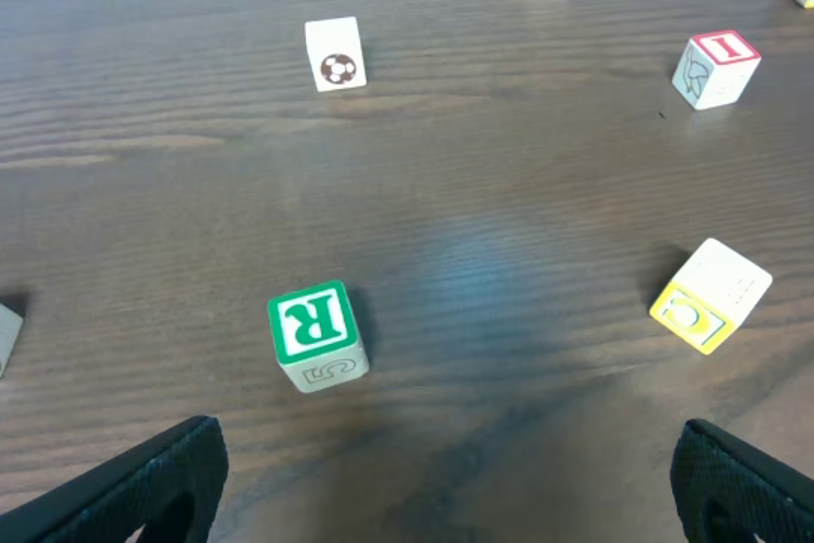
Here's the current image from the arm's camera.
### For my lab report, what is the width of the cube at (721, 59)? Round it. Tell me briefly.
Close to 4 centimetres.

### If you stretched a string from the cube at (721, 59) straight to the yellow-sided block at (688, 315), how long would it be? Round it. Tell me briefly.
roughly 16 centimetres

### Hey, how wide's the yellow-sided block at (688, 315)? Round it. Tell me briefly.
3 centimetres

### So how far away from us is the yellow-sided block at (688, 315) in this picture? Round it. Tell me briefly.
It's 20 centimetres away.

